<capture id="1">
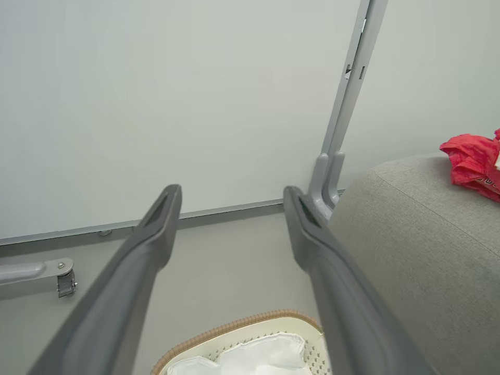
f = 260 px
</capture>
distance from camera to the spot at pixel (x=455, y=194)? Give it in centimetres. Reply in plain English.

Its depth is about 47.7 cm.

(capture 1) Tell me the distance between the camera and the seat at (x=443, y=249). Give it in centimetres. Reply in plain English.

Depth: 42.8 cm.

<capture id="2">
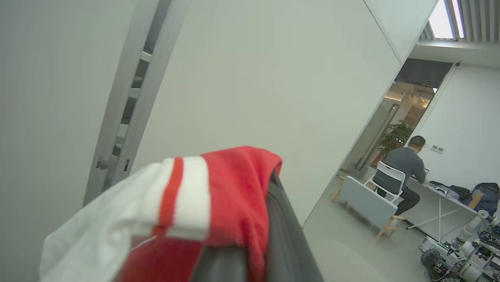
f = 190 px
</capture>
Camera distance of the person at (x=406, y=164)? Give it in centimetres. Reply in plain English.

Estimated at 240.4 cm.

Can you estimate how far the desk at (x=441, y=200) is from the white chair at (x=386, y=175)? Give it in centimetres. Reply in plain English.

About 95.9 cm apart.

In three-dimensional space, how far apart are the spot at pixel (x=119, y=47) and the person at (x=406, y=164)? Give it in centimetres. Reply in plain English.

About 304.9 cm apart.

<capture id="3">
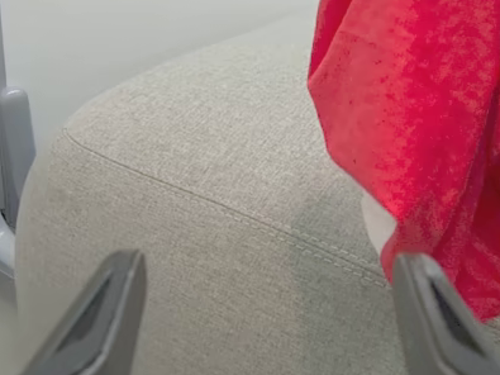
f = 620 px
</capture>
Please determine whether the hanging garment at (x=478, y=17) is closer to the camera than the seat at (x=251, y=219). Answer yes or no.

yes

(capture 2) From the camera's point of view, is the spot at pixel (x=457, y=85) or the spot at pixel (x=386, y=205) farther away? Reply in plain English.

My answer is the spot at pixel (x=457, y=85).

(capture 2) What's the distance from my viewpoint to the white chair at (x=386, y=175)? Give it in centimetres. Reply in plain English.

I'd estimate 250.6 cm.

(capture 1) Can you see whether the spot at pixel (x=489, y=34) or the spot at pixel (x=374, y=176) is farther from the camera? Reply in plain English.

It would be the spot at pixel (x=489, y=34).

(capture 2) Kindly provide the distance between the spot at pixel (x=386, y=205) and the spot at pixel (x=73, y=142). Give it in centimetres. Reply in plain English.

approx 240.5 cm

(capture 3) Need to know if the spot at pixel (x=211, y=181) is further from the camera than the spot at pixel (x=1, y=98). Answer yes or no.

no

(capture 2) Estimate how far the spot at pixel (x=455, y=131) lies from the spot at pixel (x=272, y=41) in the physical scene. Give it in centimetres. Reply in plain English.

About 375.1 cm.

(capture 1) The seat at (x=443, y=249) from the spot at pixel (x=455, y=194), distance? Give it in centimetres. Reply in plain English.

My estimate is 11.5 cm.

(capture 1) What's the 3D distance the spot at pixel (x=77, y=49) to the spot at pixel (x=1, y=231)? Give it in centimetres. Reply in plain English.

Close to 50.5 cm.

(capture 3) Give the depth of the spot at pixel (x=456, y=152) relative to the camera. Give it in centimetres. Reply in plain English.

Its depth is about 26.0 cm.

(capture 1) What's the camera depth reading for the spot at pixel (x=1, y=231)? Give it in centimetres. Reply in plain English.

Approximately 57.7 cm.

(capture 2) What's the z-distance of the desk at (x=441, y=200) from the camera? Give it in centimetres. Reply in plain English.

Looks like 259.5 cm.

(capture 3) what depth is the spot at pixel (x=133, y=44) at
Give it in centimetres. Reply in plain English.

Somewhere near 95.5 cm.

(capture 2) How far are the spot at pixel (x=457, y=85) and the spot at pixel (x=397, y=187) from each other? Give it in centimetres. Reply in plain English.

They're about 202.4 cm apart.

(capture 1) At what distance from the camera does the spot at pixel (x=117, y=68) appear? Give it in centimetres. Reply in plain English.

It's about 52.0 cm away.

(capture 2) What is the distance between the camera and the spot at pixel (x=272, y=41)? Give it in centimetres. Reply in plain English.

About 49.6 cm from the camera.

